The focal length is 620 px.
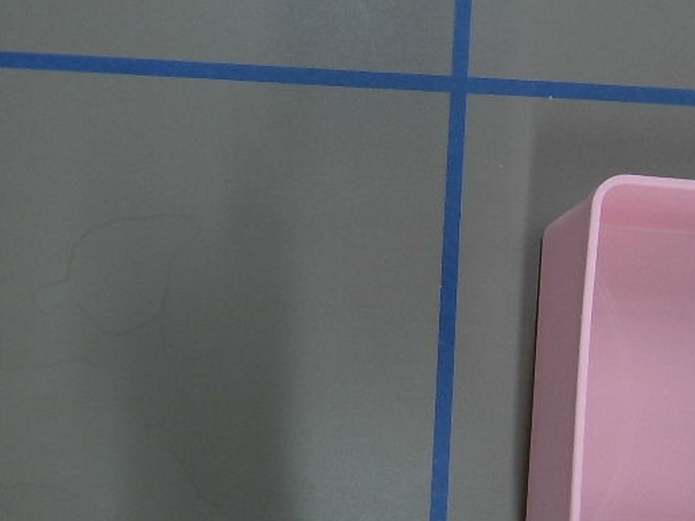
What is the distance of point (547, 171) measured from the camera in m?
0.376

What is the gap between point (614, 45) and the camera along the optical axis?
379 millimetres

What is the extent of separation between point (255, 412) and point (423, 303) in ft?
0.391

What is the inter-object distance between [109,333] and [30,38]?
18.6cm

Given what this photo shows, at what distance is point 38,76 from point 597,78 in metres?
0.340

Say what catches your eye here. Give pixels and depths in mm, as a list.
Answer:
- pink tray (563, 397): 298 mm

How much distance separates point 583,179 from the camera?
375mm

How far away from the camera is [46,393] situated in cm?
37.3

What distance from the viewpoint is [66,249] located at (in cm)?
37.7

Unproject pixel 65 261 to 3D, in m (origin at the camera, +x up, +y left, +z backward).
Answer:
(-0.001, 0.169, -0.377)

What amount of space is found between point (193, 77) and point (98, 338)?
167 millimetres

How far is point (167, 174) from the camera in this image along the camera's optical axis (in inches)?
14.88

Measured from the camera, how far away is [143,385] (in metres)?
0.373

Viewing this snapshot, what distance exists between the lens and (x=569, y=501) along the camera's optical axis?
275 mm

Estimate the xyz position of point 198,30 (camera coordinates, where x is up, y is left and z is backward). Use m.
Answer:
(0.140, 0.090, -0.381)
